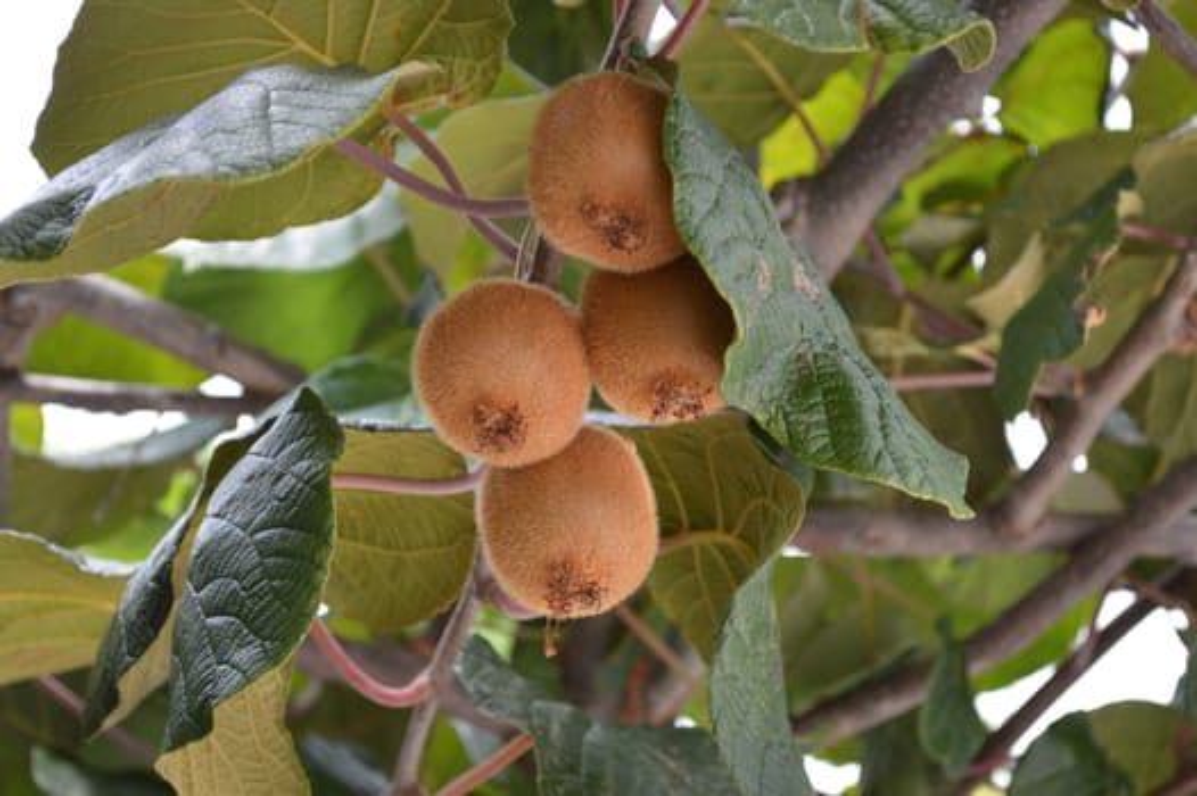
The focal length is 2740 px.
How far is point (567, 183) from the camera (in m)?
0.78
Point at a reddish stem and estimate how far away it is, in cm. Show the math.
Pixel: (408, 483)
Opposite edges: (333, 483), (476, 485)
Size in the image = √((476 - 333)² + (485 - 483)²) = 143 px
Actual size ≈ 4.7 cm
Distance from the camera = focal length × actual size / size in the image = 2740 × 4.7 / 143 = 90.1 cm
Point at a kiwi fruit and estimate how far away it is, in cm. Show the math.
Pixel: (604, 173)
Opposite edges: (585, 76), (624, 271)
Size in the image = √((624 - 585)² + (271 - 76)²) = 199 px
Actual size ≈ 5.6 cm
Distance from the camera = focal length × actual size / size in the image = 2740 × 5.6 / 199 = 77.1 cm
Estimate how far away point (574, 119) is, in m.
0.77
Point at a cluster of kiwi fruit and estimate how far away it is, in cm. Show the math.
Pixel: (567, 351)
Opposite edges: (540, 610), (622, 73)
Size in the image = √((622 - 540)² + (610 - 73)²) = 543 px
Actual size ≈ 15.8 cm
Distance from the camera = focal length × actual size / size in the image = 2740 × 15.8 / 543 = 79.7 cm
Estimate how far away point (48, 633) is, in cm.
95.1
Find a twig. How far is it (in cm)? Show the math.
Pixel: (160, 328)
Opposite edges: (19, 285), (301, 380)
Size in the image = √((301 - 19)² + (380 - 285)²) = 298 px
Actual size ≈ 13.0 cm
Distance from the camera = focal length × actual size / size in the image = 2740 × 13.0 / 298 = 119.5 cm
